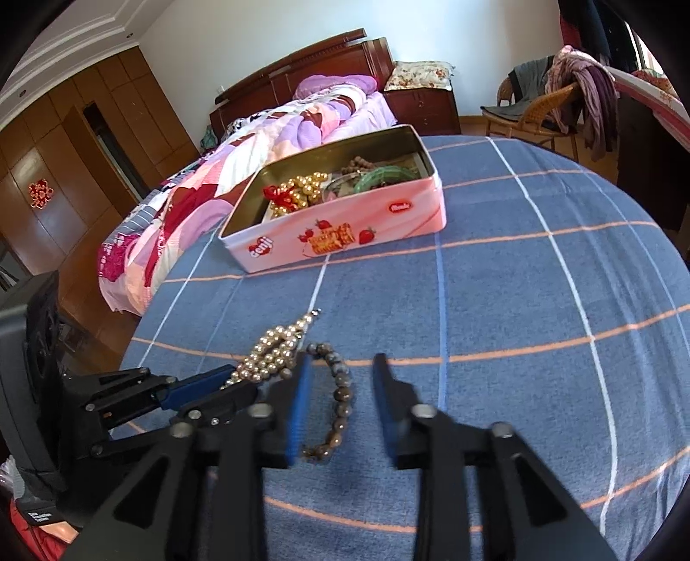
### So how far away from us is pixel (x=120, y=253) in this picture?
0.953 m or so.

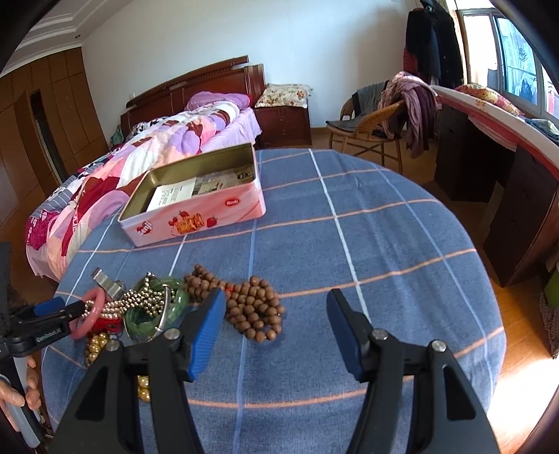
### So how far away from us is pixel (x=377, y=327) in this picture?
0.131 m or so.

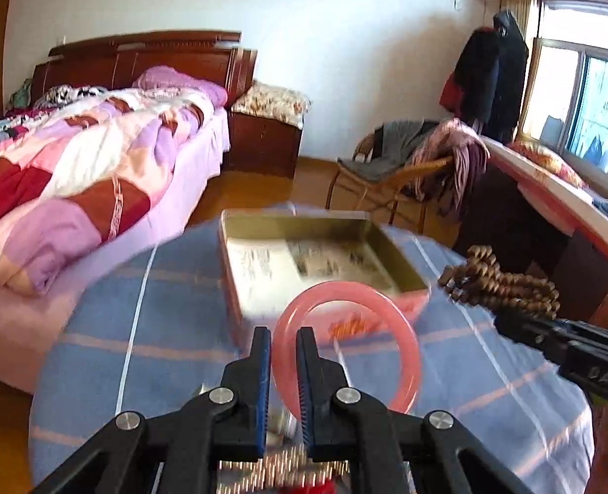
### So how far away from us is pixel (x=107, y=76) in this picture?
1.753 m or so.

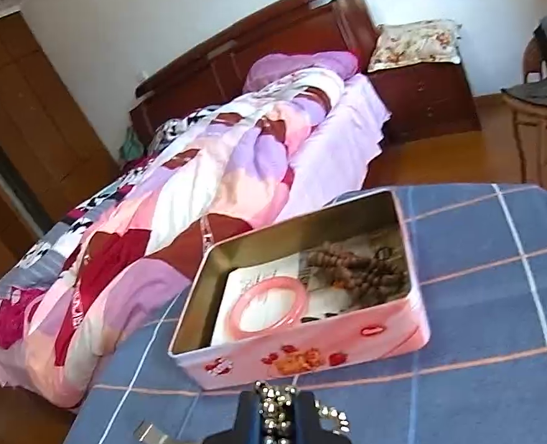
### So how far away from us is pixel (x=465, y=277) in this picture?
0.267 m or so.

